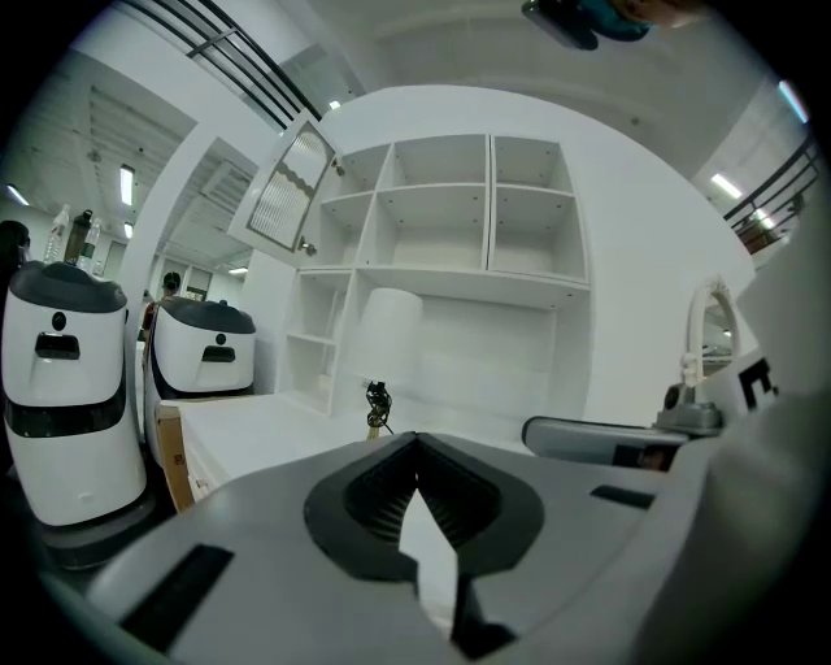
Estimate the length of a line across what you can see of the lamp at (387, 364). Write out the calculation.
Actual size ≈ 11.3 cm
Edges: (353, 357), (413, 370)
Apparent size = √((413 - 353)² + (370 - 357)²) = 61 px
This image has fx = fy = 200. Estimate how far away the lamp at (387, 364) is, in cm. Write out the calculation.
Distance from the camera = focal length × actual size / apparent size = 200 × 11.3 / 61 = 37.0 cm
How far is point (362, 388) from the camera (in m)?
0.750
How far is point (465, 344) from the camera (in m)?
0.725
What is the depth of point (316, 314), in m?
0.801
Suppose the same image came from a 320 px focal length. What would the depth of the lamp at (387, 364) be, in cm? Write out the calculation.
Distance from the camera = focal length × actual size / apparent size = 320 × 11.3 / 61 = 59.3 cm
